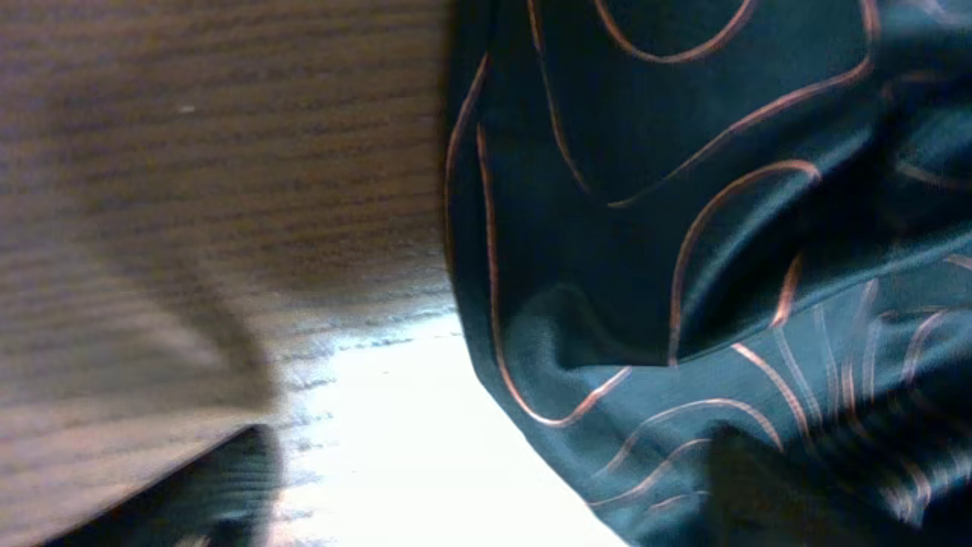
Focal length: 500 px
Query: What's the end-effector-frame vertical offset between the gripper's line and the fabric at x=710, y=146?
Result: 5.1 centimetres up.
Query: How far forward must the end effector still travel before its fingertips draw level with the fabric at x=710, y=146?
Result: 3.5 centimetres.
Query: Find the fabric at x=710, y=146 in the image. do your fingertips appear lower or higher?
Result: Lower.
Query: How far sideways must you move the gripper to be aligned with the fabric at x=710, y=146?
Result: 4.8 centimetres right.
